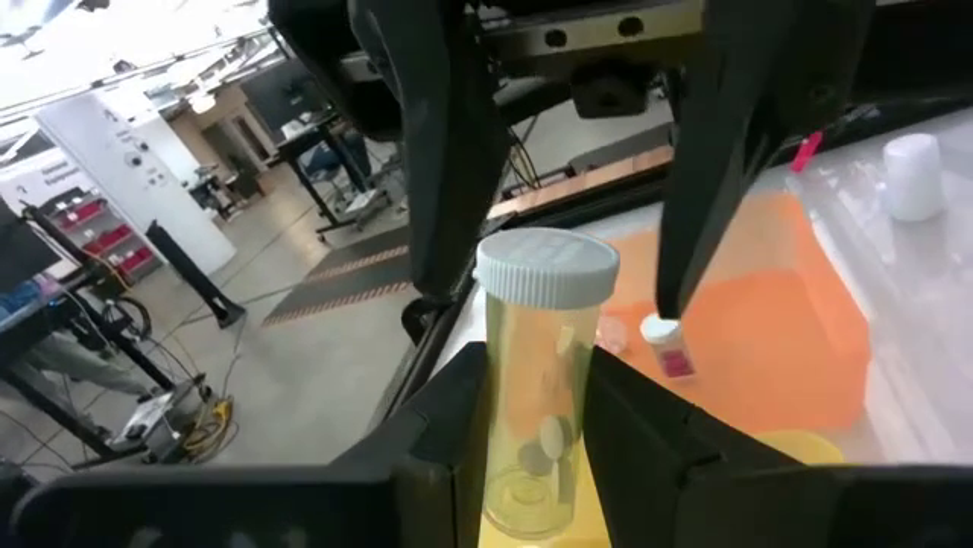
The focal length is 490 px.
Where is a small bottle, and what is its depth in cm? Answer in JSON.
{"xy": [666, 347], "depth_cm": 33.7}
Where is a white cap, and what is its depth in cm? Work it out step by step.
Position in the image: (545, 267)
Edges: (476, 258), (616, 278)
Size in pixels = √((616 - 476)² + (278 - 258)²) = 141 px
Actual size ≈ 2.4 cm
Distance = focal length · actual size / size in pixels = 490 · 2.4 / 141 = 8.3 cm
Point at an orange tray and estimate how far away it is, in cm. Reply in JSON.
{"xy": [776, 328], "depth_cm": 36.5}
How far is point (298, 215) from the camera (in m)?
5.238
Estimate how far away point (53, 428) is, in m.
2.936
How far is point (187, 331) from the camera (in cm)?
413.5
